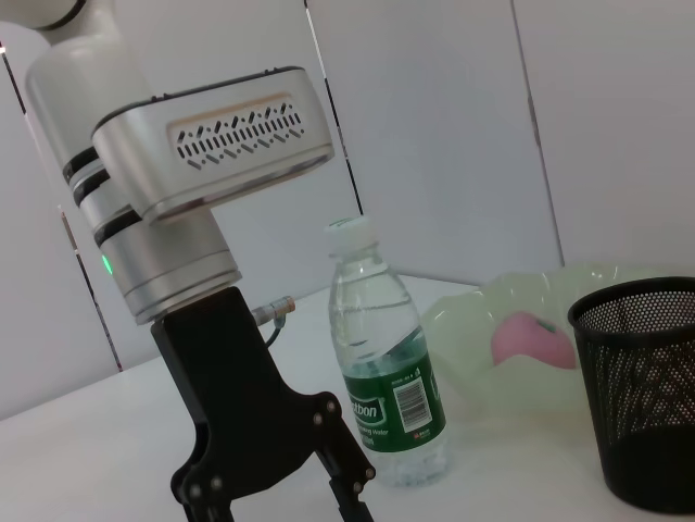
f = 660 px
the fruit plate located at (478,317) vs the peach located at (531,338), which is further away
The fruit plate is the farther one.

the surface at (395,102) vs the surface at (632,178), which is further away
The surface at (395,102) is the farther one.

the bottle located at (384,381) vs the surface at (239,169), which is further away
The bottle located at (384,381) is the farther one.

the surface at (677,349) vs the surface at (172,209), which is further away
The surface at (677,349) is the farther one.

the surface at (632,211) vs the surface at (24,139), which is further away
The surface at (24,139) is the farther one.

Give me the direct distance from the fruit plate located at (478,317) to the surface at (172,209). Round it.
Somewhere around 40 centimetres.

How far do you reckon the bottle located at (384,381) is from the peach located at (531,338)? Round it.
Around 15 centimetres.

